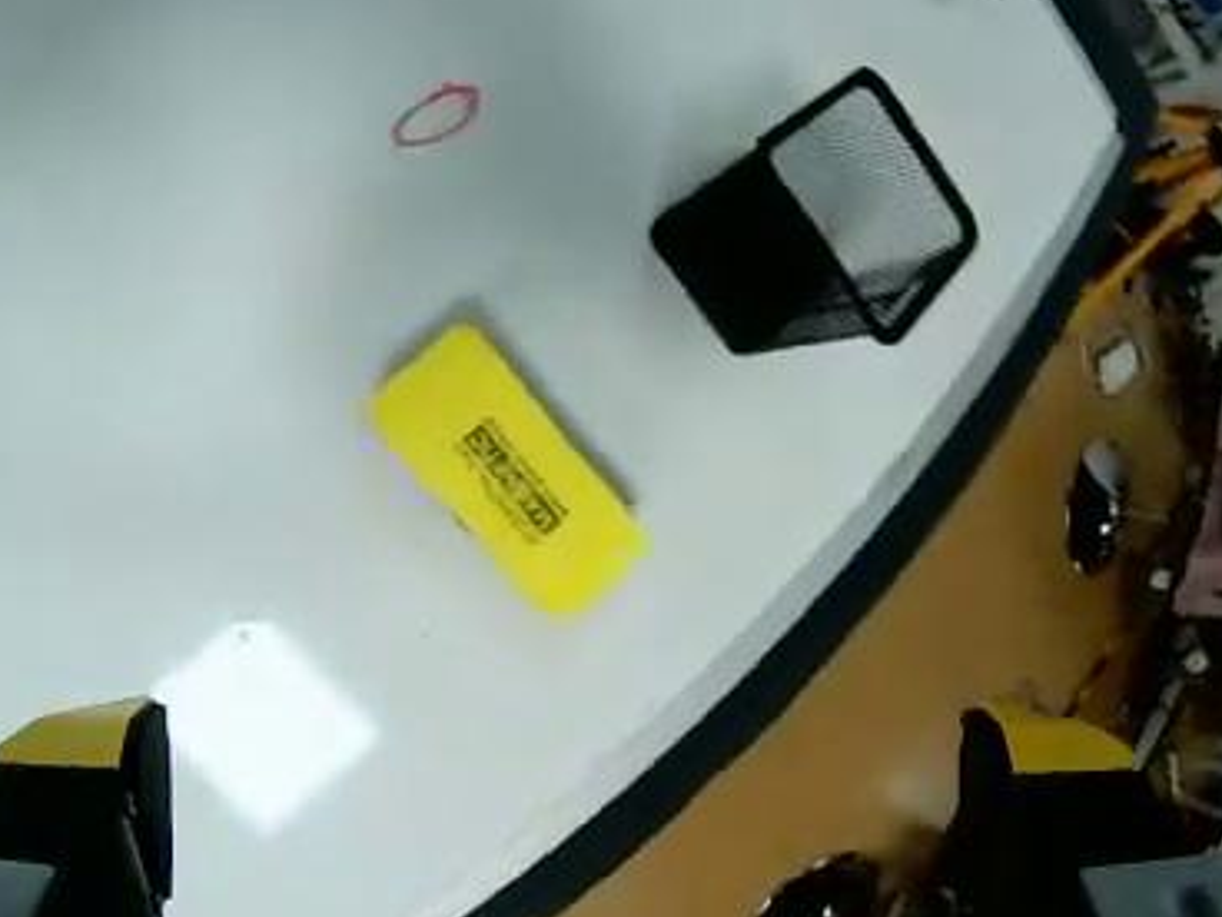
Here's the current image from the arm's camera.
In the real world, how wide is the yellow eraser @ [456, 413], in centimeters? About 4.7 cm
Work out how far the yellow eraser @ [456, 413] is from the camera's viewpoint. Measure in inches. About 9.5 in
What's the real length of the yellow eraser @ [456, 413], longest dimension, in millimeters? About 108 mm
